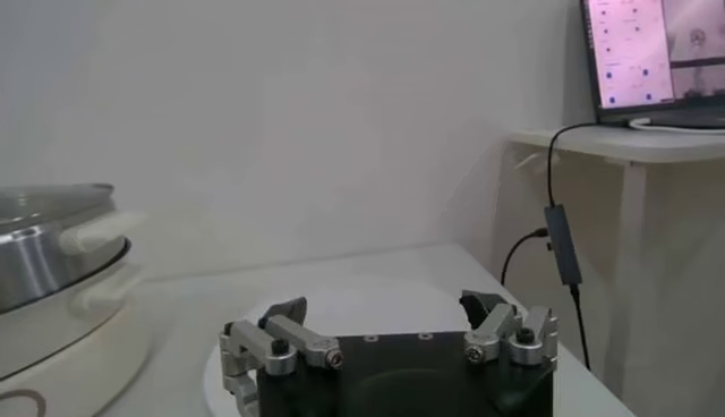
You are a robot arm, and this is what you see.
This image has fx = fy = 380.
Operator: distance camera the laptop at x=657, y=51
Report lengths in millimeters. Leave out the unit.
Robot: 666
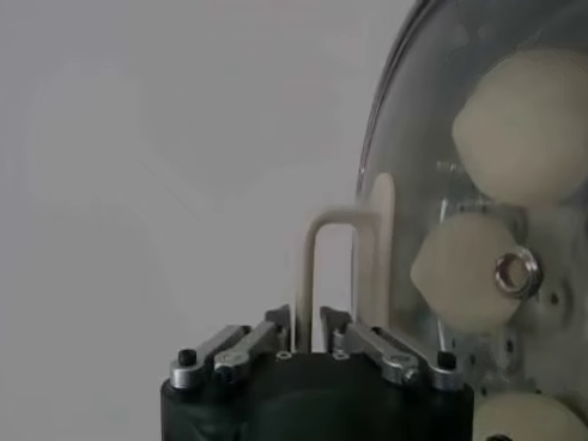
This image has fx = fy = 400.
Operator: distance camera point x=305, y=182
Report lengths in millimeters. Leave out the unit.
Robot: 503
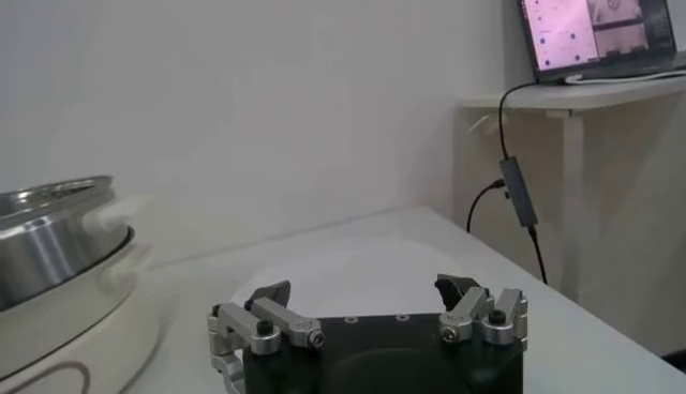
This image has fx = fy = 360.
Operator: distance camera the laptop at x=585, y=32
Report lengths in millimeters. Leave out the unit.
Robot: 719
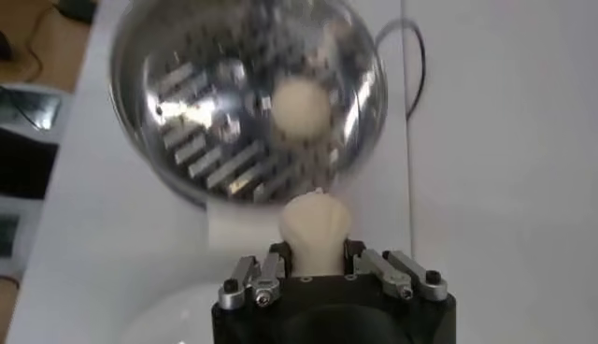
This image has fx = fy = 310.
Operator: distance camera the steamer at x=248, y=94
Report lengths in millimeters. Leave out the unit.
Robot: 383
